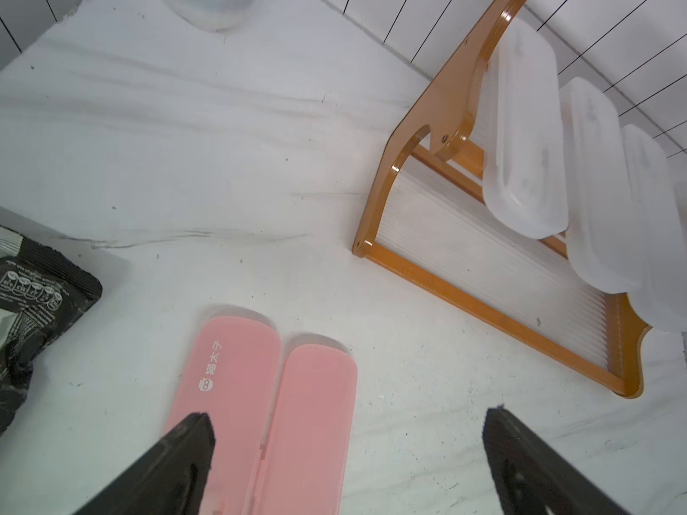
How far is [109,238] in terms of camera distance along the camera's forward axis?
25.1cm

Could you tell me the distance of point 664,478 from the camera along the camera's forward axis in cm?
47.8

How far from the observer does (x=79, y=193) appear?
250 mm

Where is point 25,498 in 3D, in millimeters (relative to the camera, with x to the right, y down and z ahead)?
(-218, 154, 193)

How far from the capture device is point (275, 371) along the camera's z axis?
0.894ft

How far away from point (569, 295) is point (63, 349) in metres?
0.647

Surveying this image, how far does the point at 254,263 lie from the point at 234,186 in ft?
0.268

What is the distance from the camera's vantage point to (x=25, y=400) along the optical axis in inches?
7.49

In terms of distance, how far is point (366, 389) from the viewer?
313mm

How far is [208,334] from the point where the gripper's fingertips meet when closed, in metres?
0.203

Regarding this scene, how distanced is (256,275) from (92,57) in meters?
0.260

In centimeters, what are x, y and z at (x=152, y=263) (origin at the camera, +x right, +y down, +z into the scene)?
(-17.4, 0.5, 26.0)

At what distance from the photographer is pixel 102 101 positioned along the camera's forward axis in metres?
0.277

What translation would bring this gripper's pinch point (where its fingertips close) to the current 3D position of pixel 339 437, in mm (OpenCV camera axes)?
(-2, 115, 188)

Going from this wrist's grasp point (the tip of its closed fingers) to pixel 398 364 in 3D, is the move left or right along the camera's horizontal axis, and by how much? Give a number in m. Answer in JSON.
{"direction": "right", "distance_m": 0.065}

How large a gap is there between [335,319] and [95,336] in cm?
21.2

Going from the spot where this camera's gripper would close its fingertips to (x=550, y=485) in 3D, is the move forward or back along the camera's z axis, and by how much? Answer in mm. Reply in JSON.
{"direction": "back", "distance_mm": 32}

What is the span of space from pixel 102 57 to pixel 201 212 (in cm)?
17.8

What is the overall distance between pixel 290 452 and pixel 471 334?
0.857 ft

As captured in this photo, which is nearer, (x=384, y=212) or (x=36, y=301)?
(x=36, y=301)

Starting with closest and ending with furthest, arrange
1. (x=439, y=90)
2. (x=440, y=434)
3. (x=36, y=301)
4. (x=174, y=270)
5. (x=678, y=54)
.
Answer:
(x=36, y=301)
(x=174, y=270)
(x=439, y=90)
(x=440, y=434)
(x=678, y=54)

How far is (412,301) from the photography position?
0.364 metres

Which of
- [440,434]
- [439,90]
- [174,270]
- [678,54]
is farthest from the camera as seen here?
[678,54]

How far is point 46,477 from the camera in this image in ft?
0.655

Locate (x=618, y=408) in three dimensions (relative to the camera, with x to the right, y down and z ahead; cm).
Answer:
(44.5, 22.9, 47.4)

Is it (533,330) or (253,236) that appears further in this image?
(533,330)

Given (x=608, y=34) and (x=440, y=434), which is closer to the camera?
(x=440, y=434)
